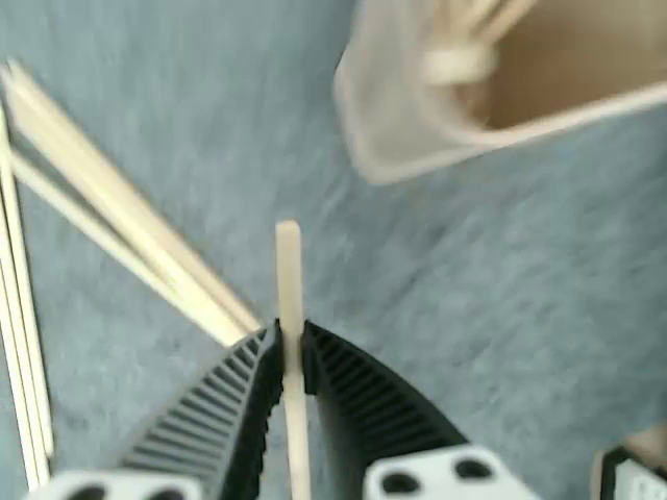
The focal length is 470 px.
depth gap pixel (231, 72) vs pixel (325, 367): 13.0 centimetres.
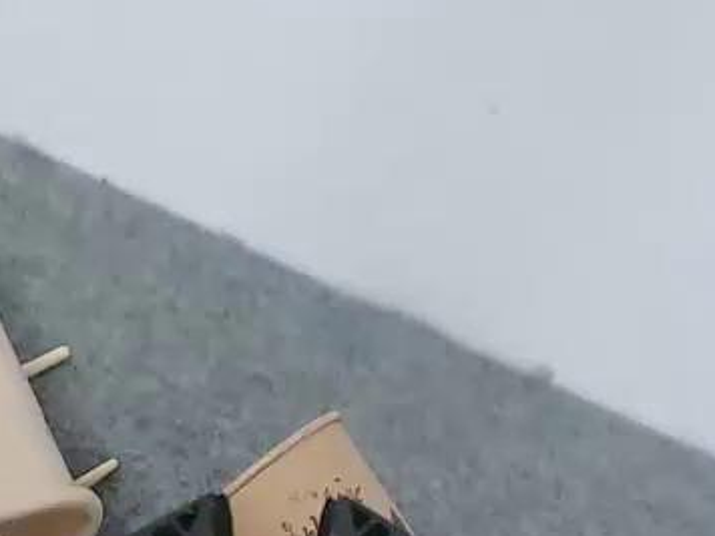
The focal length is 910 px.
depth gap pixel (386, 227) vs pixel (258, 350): 7.6 centimetres.
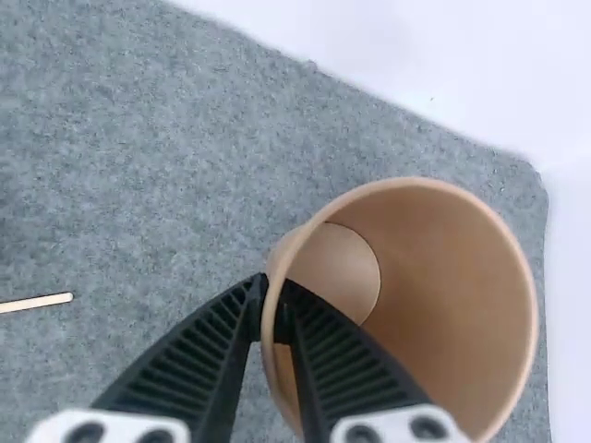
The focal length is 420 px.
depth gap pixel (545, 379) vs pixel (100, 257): 13.6 centimetres.
